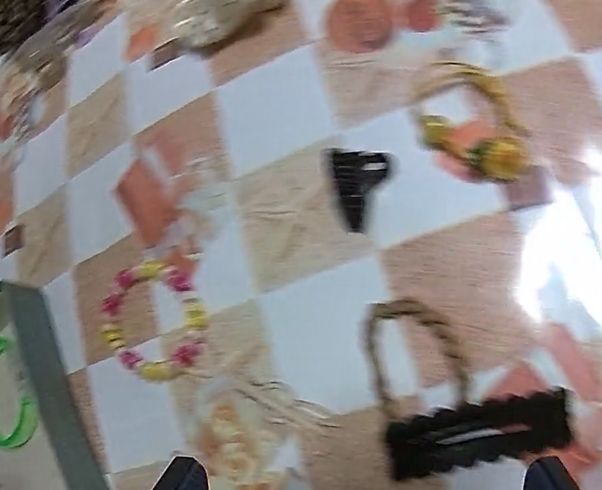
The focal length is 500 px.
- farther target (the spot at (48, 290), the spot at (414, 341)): The spot at (48, 290).
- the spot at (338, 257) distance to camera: 0.237 metres.
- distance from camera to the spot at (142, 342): 0.273 metres.
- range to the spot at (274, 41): 0.287 metres.
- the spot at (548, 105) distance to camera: 0.215 metres.
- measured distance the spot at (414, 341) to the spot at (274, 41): 0.194 metres.
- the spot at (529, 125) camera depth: 0.216 metres.
